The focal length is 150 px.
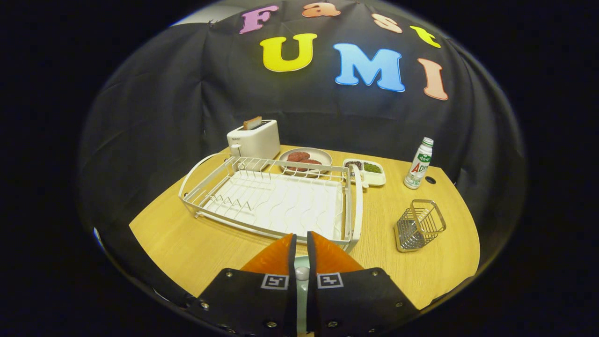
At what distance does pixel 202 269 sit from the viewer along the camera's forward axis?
0.195m

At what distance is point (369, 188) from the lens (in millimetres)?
461

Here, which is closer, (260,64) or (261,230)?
(261,230)

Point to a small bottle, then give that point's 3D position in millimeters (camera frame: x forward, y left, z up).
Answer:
(419, 164), at (389, -370, 39)

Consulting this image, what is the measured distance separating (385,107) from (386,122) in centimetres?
9.1

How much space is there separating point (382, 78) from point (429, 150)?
0.467 meters

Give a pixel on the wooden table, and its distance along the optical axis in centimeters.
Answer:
(187, 243), 24.9 centimeters

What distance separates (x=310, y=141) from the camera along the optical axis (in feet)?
2.616

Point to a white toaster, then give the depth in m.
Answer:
(253,138), 0.454 m

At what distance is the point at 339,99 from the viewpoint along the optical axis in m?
0.638

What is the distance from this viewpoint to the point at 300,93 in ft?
2.162

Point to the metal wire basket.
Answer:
(420, 225)

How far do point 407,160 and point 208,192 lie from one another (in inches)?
37.39

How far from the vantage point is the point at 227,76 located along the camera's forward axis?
2.028 feet

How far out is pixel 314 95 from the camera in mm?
652

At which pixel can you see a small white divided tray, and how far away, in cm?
[378,178], 48.4 cm

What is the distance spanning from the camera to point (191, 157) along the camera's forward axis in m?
0.790

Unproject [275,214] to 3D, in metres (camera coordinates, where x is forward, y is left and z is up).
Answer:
(0.356, 0.068, -0.111)

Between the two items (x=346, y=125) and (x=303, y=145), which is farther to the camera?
(x=303, y=145)

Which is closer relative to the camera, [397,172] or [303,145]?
[397,172]

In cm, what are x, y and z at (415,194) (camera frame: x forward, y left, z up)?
(41.6, -37.7, -7.7)

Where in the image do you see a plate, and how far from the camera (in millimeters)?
[323, 155], 628 millimeters

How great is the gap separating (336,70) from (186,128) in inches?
35.83
